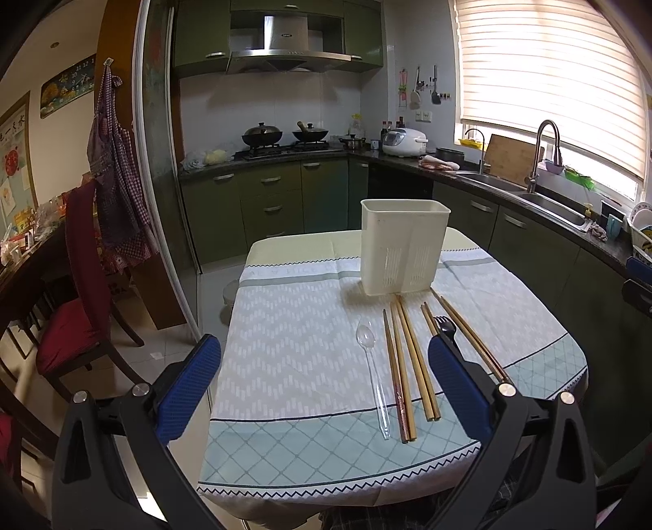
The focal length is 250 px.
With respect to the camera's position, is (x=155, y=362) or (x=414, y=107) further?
(x=414, y=107)

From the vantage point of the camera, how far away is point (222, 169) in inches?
59.95

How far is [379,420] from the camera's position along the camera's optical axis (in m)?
0.245

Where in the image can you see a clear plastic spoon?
(373, 375)

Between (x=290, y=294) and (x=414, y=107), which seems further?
(x=414, y=107)

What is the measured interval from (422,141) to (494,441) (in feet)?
6.158

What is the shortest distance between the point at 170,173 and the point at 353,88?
1.941 m

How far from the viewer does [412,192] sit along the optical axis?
52.63 inches

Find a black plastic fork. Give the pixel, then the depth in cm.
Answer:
[444,324], 35.9 cm

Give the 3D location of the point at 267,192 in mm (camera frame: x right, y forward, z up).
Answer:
(-407, 1732, 546)

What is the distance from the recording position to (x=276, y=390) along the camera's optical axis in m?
0.286

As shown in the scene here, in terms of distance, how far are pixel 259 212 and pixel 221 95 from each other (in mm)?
1148

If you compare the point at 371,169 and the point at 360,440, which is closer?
the point at 360,440

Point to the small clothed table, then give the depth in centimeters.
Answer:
(294, 326), 38.4 centimeters

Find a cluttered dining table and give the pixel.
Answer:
(25,253)

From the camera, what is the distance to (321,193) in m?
1.920

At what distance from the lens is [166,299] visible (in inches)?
48.35

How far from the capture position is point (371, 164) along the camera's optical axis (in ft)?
5.278

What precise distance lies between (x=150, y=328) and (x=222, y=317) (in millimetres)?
532

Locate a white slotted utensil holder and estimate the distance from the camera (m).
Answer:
[401, 247], 0.392 m

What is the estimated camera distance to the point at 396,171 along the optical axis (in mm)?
1412

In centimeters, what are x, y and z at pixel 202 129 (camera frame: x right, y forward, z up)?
(-103.2, 172.7, 117.4)
